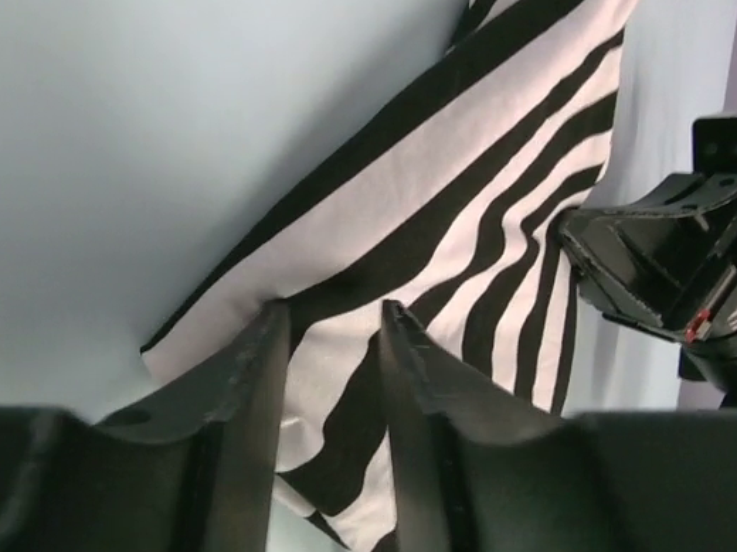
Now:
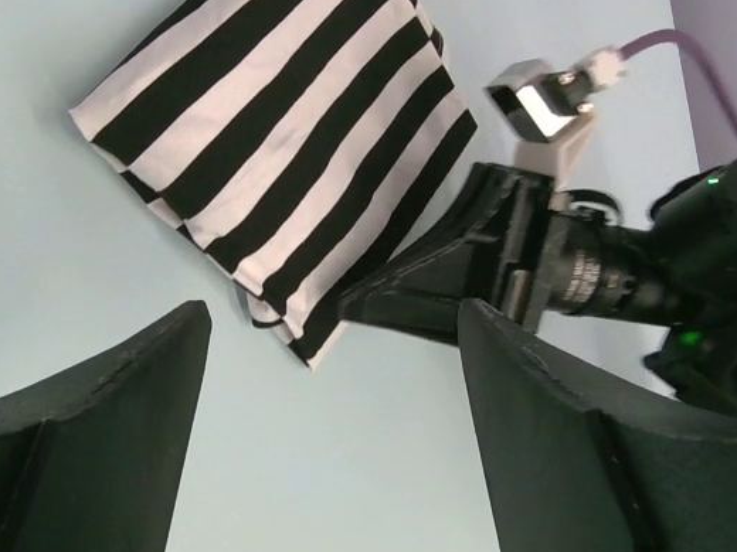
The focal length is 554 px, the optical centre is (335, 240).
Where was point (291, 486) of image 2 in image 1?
out of view
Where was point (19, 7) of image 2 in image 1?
[88, 134]
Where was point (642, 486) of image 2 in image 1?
on the gripper
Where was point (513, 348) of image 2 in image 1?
on the gripper
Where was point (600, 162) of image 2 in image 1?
hidden
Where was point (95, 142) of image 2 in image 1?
hidden
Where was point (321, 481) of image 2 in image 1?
out of view
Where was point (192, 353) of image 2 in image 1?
on the gripper
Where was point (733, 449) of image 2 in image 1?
on the gripper
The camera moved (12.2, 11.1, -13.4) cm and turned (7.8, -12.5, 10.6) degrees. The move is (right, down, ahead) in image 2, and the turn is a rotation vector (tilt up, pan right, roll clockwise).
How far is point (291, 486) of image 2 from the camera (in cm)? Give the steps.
Match in image 1: out of view, so can't triangulate
Estimated depth ≈ 32.8 cm
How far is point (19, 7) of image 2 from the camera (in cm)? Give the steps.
Match in image 1: (88, 134)
Lens distortion: small
Corrected for the turn = (88, 134) rotated by (-7.8, 12.5, -10.6) degrees = (216, 248)
Shift in y = 248 − 7 = 241 px
Pixels from centre = 248 − 240 = 8 px
Depth = (focal length × move down − pixels from centre × move ahead) / shift = (554 × 11.1 − 8 × (-13.4)) / 241 = (6149.4 − (-107.2)) / 241 = 6256.6 / 241 = 26.0 cm
